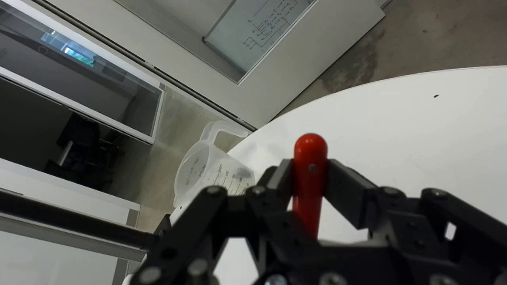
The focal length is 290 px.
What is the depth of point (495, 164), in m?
0.199
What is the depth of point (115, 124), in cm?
354.7
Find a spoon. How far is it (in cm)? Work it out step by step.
Position in the image: (311, 148)
Edge pixels: (294, 185), (324, 186)
Apparent size = sqrt((324 - 294)^2 + (186 - 185)^2) = 30 px
True size: about 1.6 cm
Distance from the camera = focal length * true size / apparent size = 290 * 1.6 / 30 = 15.5 cm
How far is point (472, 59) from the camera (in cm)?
99.9
